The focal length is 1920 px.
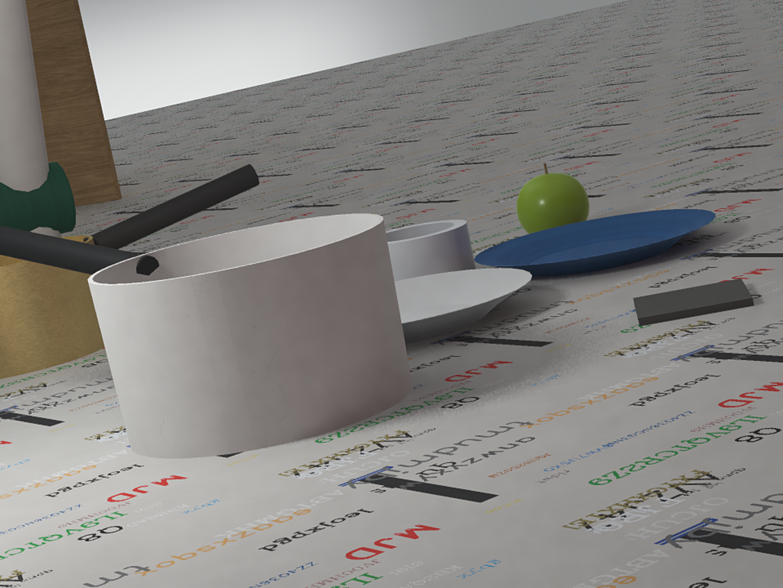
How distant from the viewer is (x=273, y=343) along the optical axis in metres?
1.19

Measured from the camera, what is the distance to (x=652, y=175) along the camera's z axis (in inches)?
84.02

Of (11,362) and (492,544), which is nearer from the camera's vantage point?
(492,544)

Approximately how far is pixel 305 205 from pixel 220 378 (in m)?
1.36

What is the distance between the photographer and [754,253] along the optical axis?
1527 mm

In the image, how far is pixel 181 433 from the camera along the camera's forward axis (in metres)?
1.21

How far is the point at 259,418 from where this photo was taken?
1.20 m

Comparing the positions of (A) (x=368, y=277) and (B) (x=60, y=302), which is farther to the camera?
(B) (x=60, y=302)

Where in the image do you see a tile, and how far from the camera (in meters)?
(692,302), 1.352 meters

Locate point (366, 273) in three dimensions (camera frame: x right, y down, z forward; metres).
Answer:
(-0.016, -0.013, 1.225)

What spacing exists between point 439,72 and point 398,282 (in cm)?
363.0

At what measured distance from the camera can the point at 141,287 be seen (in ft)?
3.92

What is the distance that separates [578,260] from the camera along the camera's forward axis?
156.0 cm

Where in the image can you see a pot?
(243, 331)

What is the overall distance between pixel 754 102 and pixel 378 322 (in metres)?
1.58

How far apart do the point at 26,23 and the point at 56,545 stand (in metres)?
0.92

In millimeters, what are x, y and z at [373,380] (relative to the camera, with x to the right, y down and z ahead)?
(-12, 55, 1227)

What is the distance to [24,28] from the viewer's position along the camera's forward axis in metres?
1.87
